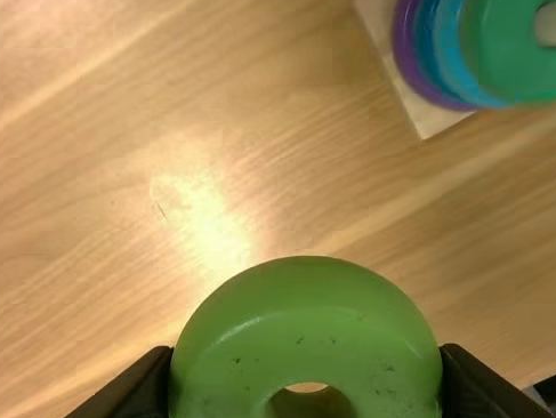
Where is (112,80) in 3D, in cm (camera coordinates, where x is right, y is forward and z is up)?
(-9.1, 25.0, 7.1)

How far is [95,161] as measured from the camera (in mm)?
267

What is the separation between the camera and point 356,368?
2.98 inches

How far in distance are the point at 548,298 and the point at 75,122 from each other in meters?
0.327

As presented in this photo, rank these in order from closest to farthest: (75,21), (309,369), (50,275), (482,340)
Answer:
(309,369) < (75,21) < (50,275) < (482,340)

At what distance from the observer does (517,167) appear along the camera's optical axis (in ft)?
0.882

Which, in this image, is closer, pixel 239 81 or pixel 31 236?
pixel 239 81

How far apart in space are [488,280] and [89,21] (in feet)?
0.951

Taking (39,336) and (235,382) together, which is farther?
(39,336)

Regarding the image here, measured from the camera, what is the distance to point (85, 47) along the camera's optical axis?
0.802 ft

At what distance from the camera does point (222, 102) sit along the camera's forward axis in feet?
0.837

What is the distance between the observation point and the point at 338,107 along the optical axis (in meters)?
0.256

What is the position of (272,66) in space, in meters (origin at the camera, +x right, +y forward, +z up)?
(-0.003, 0.249, 0.079)

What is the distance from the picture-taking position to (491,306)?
0.995 ft

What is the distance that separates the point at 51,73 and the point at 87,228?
93 mm

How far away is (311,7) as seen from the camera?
238mm

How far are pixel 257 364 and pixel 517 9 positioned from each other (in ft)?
0.474
